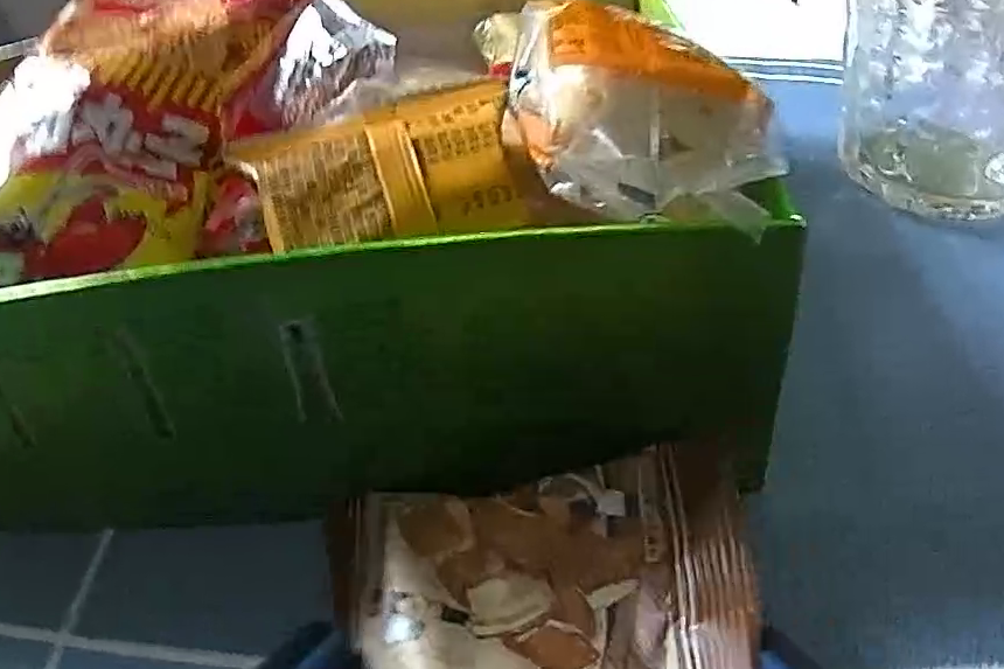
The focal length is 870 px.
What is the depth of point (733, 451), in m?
0.174
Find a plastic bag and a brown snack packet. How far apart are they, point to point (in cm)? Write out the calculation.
Plastic bag: at (632, 118), depth ≈ 14.4 cm
Brown snack packet: at (566, 619), depth ≈ 12.9 cm
Offset in the image plane ≈ 8.3 cm
Depth offset = 14.4 - 12.9 = 1.5 cm
Total distance = √(offset in the image plane² + depth offset²) = √(8.3² + 1.5²) = 8.4 cm
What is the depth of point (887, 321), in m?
0.226
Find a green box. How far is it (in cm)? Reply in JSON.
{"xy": [300, 382], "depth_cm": 15.8}
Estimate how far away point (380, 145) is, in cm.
17.3
